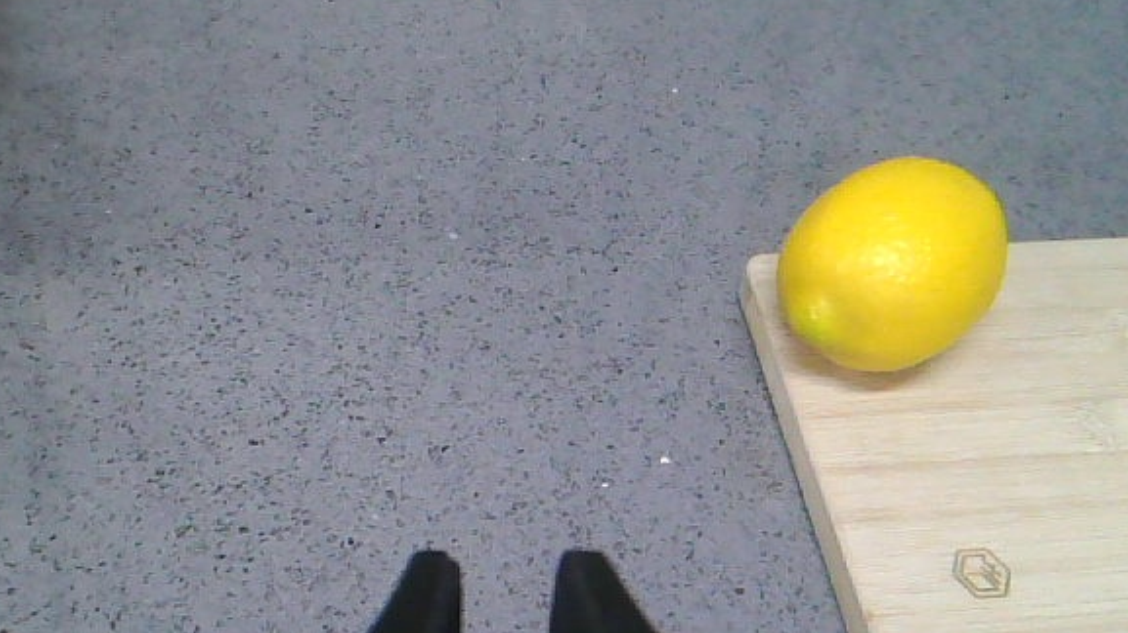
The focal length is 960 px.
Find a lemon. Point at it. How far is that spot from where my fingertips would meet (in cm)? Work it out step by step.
Where the fingertips would meet: at (506, 619), depth: about 11.6 cm
Lemon: at (892, 262), depth: about 30.1 cm
Forward = object depth - fingertip depth = 30.1 - 11.6 = 18.5 cm
Right of the fingertips: about 11.9 cm
Down from the fingertips: about -5.9 cm
Total distance = sqrt(forward^2 + right^2 + down^2) = sqrt(18.5^2 + 11.9^2 + (-5.9)^2) = 22.8 cm
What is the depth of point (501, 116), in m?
0.458
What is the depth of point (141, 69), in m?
0.472
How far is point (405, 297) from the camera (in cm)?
38.5
